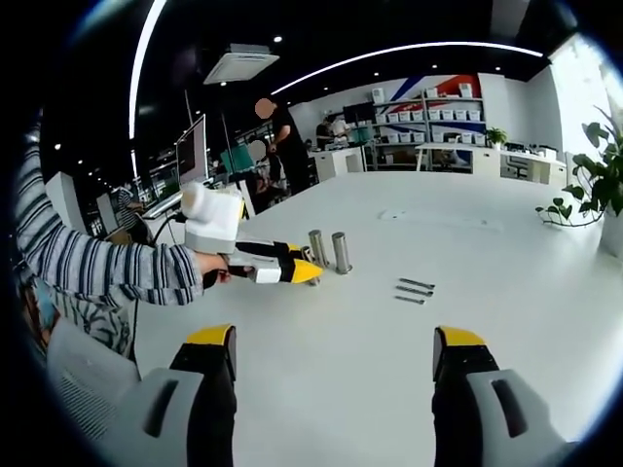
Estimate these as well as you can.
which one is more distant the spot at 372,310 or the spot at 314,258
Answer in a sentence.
Given the spot at 372,310 and the spot at 314,258, the farther one from the lens is the spot at 314,258.
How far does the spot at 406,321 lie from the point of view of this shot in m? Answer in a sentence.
Measured from the camera, the spot at 406,321 is 0.214 meters away.
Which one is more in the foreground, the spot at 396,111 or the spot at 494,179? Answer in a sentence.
Checking the spot at 396,111 against the spot at 494,179, the one with less depth is the spot at 494,179.
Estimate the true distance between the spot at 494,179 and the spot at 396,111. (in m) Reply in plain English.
Straight-line distance, the spot at 494,179 to the spot at 396,111: 5.156 meters.
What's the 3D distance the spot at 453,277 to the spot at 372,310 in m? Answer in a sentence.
The distance separating the spot at 453,277 and the spot at 372,310 is roughly 0.133 meters.
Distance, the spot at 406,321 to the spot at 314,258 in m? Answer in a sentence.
distance from the spot at 406,321 to the spot at 314,258 is roughly 0.184 meters
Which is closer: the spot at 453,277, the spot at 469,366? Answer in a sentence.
Between the spot at 453,277 and the spot at 469,366, the lens is nearest to the spot at 469,366.
